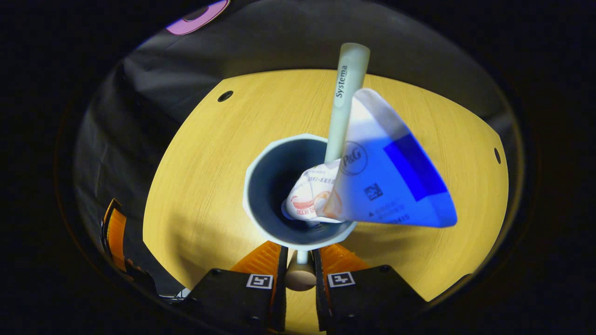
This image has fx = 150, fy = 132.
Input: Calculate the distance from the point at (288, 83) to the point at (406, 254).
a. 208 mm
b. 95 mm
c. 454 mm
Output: c
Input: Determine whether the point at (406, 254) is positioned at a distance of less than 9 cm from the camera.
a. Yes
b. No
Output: b
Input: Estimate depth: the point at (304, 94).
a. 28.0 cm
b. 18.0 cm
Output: a
